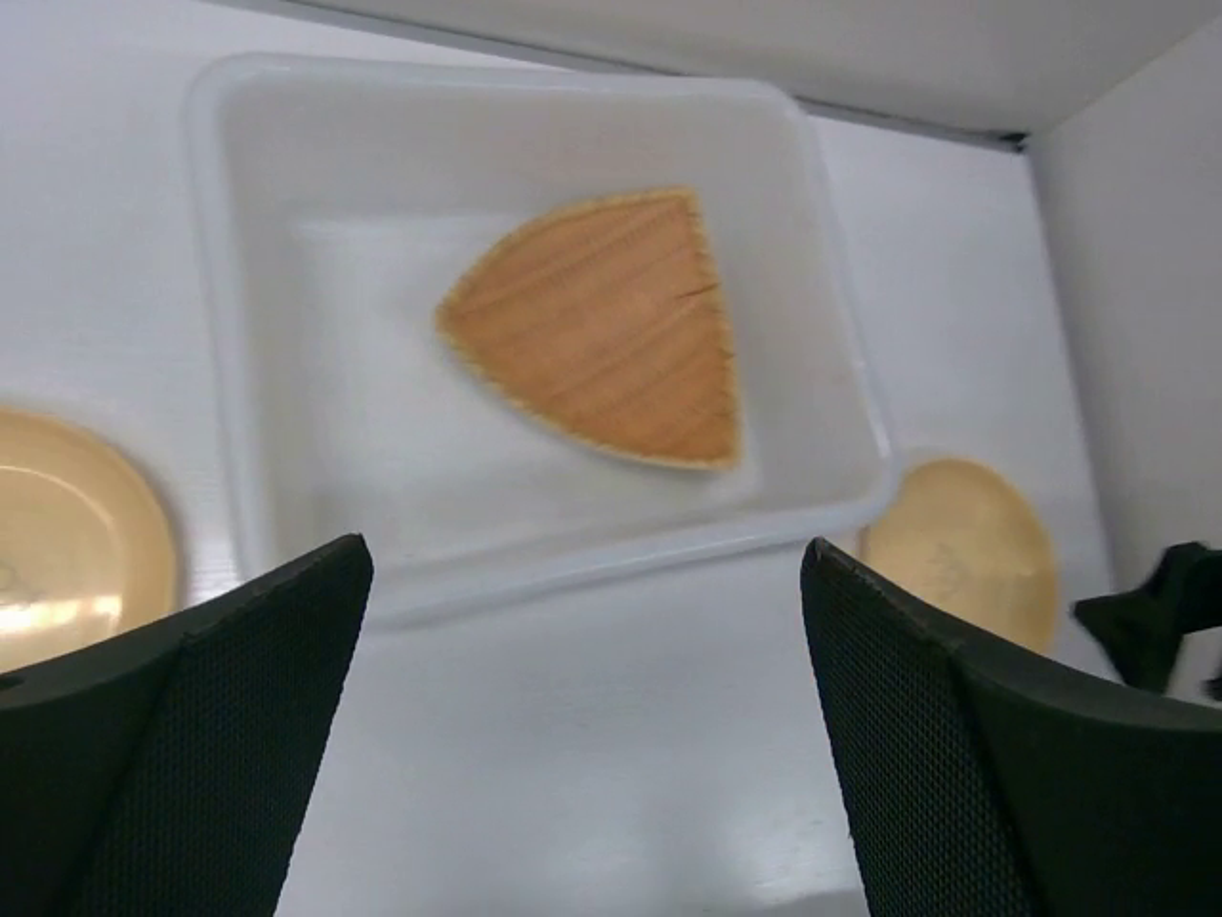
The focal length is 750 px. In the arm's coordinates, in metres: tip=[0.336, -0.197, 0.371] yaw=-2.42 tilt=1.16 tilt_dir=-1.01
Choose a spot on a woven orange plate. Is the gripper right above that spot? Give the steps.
Woven orange plate: at (602, 325)
Going straight down, the gripper lands at: (433, 609)
Gap right in the image ~ 0.116 m
Gap up in the image ~ 0.206 m
Image right, in the arm's axes = (cos(yaw), sin(yaw)) = (cos(-2.42), sin(-2.42)) = (-0.751, -0.661)
Image up, in the arm's axes = (-sin(yaw), cos(yaw)) = (0.661, -0.751)
Move = gap right * image right + gap up * image up = 0.116 * (-0.751, -0.661) + 0.206 * (0.661, -0.751) = (0.049, -0.231) m
Target = tip + move = (0.336, -0.197) + (0.049, -0.231) = (0.385, -0.428) m
Distance to move = sqrt(0.049**2 + (-0.231)**2) = 0.236 m
Lined up (within 0.02 m)? 0.236 >= 0.02, so no
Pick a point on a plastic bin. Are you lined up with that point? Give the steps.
Plastic bin: at (518, 86)
Going straight down, the gripper lands at: (433, 609)
Gap right in the image ~ 0.030 m
Gap up in the image ~ 0.311 m
Image right, in the arm's axes = (cos(yaw), sin(yaw)) = (cos(-2.42), sin(-2.42)) = (-0.751, -0.661)
Image up, in the arm's axes = (-sin(yaw), cos(yaw)) = (0.661, -0.751)
Move = gap right * image right + gap up * image up = 0.030 * (-0.751, -0.661) + 0.311 * (0.661, -0.751) = (0.183, -0.253) m
Target = tip + move = (0.336, -0.197) + (0.183, -0.253) = (0.519, -0.450) m
Distance to move = sqrt(0.183**2 + (-0.253)**2) = 0.312 m
Lined up (within 0.02 m)? 0.312 >= 0.02, so no
